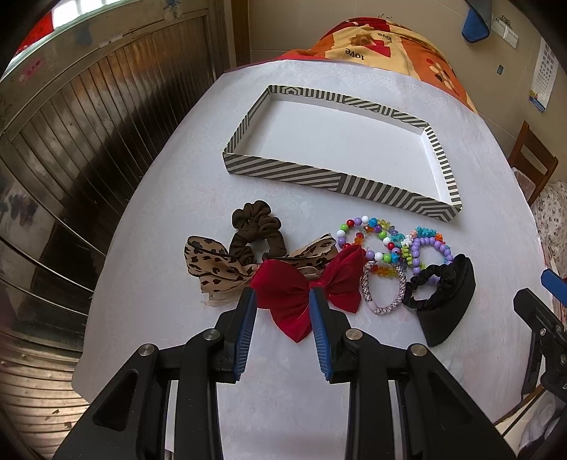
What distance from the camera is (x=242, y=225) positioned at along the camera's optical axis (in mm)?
228

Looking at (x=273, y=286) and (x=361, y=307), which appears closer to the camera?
(x=273, y=286)

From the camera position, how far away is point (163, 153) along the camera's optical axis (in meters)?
0.301

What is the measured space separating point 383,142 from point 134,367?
414 mm

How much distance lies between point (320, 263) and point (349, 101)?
0.335m

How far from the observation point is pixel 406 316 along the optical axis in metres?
0.197

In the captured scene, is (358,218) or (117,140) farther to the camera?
(117,140)

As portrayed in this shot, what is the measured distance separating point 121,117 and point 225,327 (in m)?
0.436

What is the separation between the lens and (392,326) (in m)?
0.193

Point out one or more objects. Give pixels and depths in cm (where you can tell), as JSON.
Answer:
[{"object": "red bow", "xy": [304, 293]}, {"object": "bead bracelets", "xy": [383, 243]}, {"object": "striped tray", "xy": [301, 176], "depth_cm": 25.6}]

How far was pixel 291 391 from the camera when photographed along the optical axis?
165mm

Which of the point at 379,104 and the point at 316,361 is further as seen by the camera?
the point at 379,104

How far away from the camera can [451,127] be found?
36.8 centimetres

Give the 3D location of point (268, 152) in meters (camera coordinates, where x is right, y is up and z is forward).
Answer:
(-0.023, 0.124, 0.300)

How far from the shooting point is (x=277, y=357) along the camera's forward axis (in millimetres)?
180

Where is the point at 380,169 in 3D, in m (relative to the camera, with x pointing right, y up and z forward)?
(0.146, 0.102, 0.293)

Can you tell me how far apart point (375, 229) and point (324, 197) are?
2.88 inches

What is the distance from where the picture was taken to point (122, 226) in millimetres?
239
